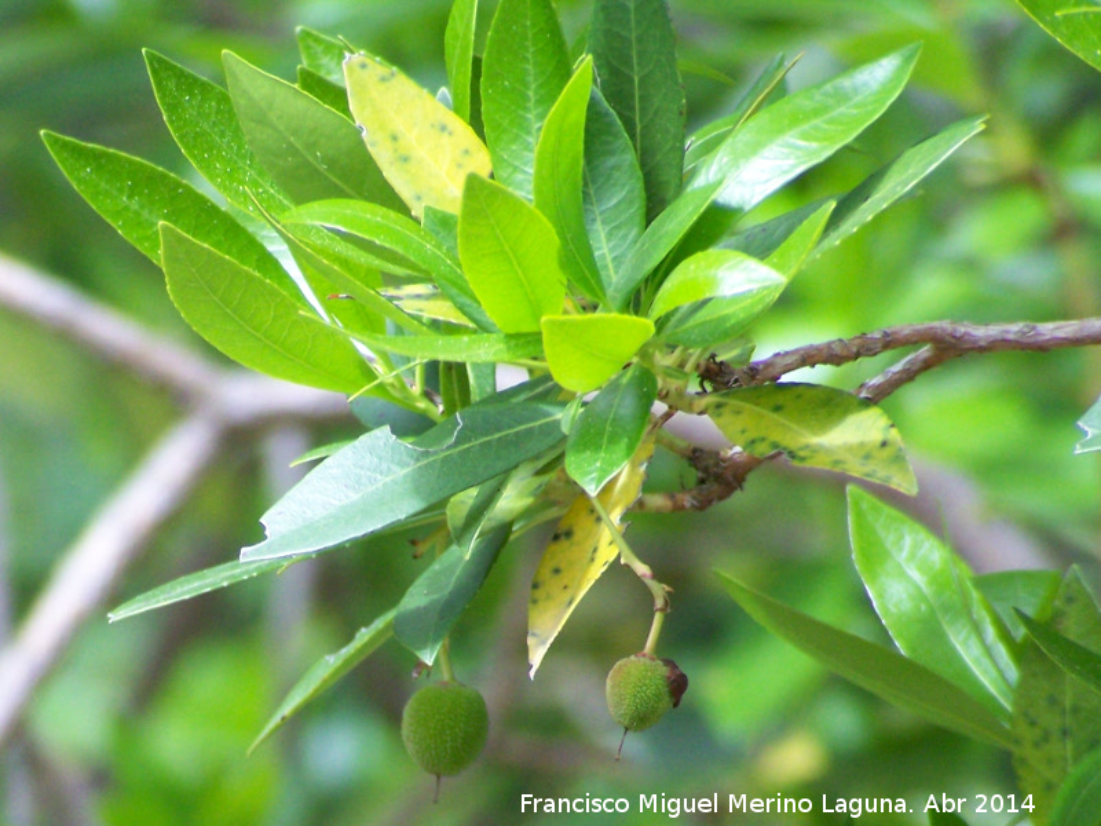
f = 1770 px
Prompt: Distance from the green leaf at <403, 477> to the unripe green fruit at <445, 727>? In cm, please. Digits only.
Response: 7.3

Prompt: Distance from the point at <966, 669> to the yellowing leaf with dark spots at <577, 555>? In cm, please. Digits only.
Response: 9.5

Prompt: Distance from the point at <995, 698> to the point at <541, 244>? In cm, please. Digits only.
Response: 15.0

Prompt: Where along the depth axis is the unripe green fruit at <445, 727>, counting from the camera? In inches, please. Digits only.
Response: 15.0

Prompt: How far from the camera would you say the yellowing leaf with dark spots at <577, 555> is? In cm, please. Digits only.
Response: 35.6

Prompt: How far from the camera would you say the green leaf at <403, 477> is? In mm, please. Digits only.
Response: 334

